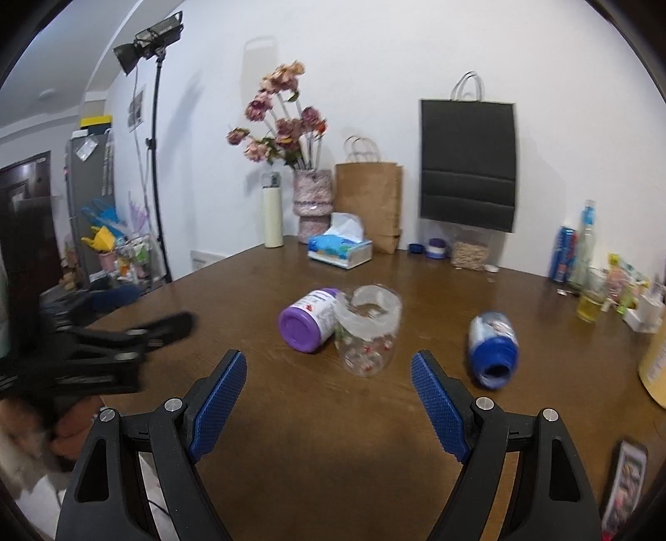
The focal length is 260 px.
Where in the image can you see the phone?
[625, 479]

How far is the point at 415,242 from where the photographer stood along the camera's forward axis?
0.759 metres

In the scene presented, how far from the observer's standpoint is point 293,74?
17.91 inches

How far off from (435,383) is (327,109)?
0.872 m

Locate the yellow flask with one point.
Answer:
[655,366]

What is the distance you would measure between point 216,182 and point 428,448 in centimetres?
125.3

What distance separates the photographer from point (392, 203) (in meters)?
0.691

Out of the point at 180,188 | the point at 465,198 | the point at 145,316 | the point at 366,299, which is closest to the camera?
the point at 366,299

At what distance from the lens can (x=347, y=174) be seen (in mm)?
734

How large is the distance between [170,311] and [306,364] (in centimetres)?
29.9

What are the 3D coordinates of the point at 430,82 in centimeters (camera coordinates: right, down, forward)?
(29.2, -57.8, 52.9)

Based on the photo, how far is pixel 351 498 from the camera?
0.149 meters

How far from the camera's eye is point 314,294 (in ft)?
1.128

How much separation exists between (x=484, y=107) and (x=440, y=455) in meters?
0.667

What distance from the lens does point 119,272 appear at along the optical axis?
158.2 centimetres

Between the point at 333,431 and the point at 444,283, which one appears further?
the point at 444,283

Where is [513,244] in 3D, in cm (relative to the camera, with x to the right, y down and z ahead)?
(53.9, -11.2, 60.4)

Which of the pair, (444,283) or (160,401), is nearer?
(160,401)

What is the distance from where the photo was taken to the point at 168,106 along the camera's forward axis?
1043 mm
